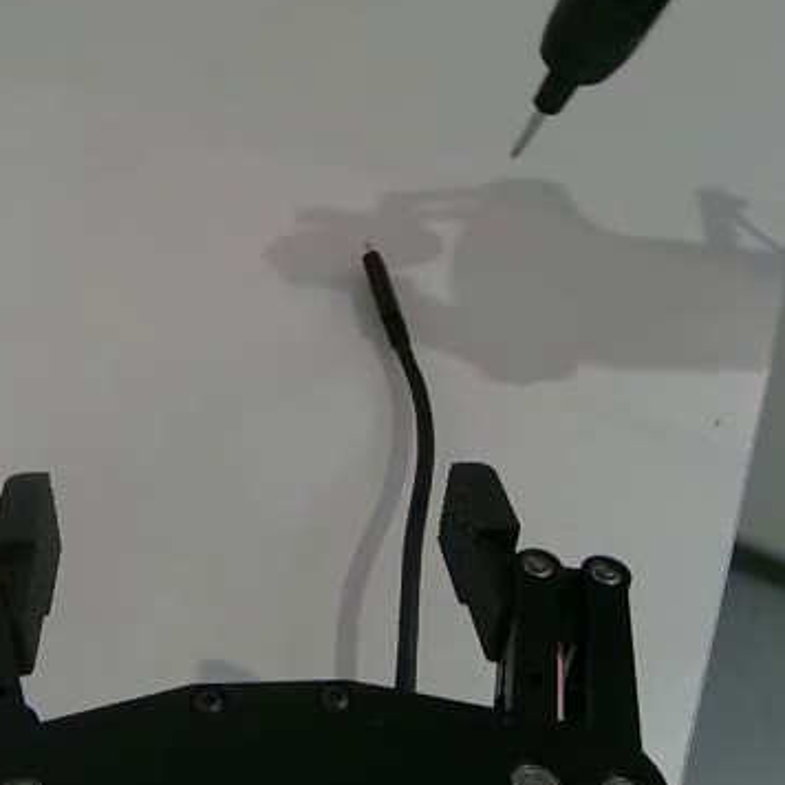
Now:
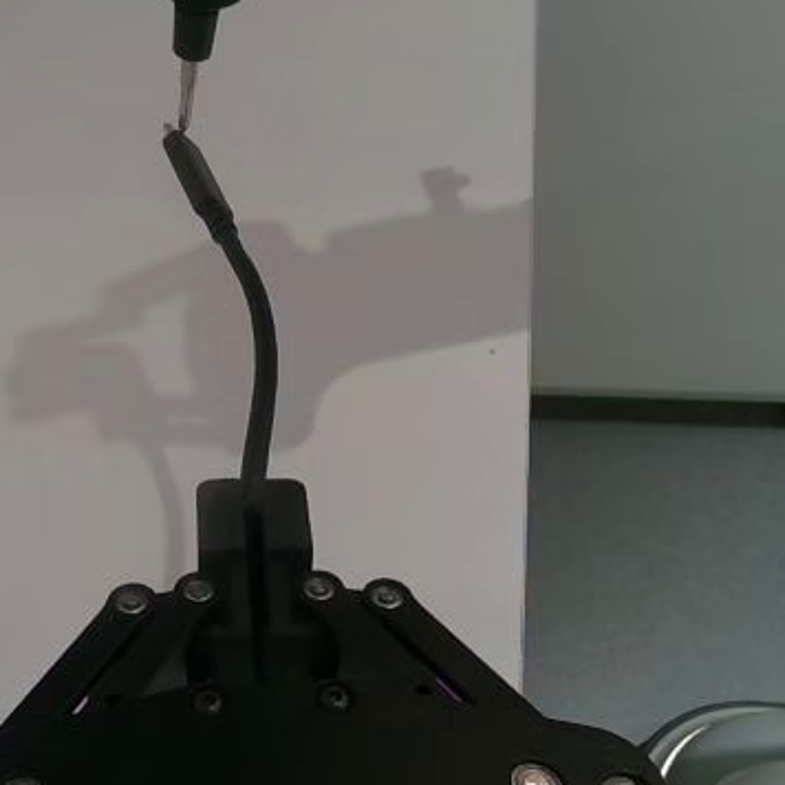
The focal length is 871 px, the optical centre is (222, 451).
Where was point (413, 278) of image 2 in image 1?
[658, 301]
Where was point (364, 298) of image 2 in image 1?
[604, 306]
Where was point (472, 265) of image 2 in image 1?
[724, 305]
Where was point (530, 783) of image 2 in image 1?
on the gripper
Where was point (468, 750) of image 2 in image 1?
on the gripper
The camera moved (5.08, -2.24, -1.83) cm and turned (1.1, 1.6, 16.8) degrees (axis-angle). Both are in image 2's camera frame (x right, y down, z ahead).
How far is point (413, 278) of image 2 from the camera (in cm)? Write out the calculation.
In image 1: (658, 301)
Lens distortion: small
With the camera's turn undone = (658, 301) rotated by (-1.1, -1.6, -16.8) degrees = (568, 206)
Parallax in x = 568 − 413 = 155 px
Pixels from centre = 568 − 222 = 346 px
Depth = (focal length × move right − pixels from centre × move ahead) ÷ parallax = (871 × 5.08 − 346 × (-1.83)) ÷ 155 = (4424.68 − (-633.18)) ÷ 155 = 5057.86 ÷ 155 = 32.6 cm
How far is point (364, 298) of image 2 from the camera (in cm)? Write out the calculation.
In image 1: (604, 306)
Lens distortion: small
With the camera's turn undone = (604, 306) rotated by (-1.1, -1.6, -16.8) degrees = (520, 225)
Parallax in x = 520 − 364 = 156 px
Pixels from centre = 520 − 222 = 298 px
Depth = (focal length × move right − pixels from centre × move ahead) ÷ parallax = (871 × 5.08 − 298 × (-1.83)) ÷ 156 = (4424.68 − (-545.34)) ÷ 156 = 4970.02 ÷ 156 = 31.9 cm
